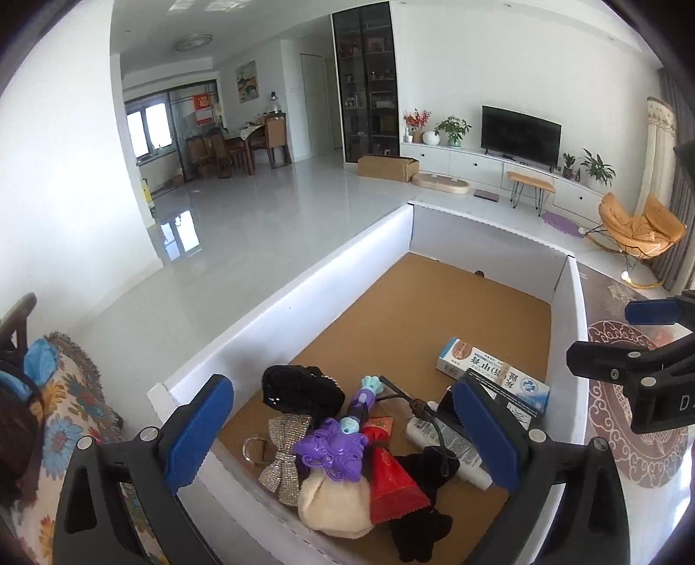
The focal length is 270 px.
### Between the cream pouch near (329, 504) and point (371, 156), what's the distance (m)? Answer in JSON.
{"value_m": 3.11}

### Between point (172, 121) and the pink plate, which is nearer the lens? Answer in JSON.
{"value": null}

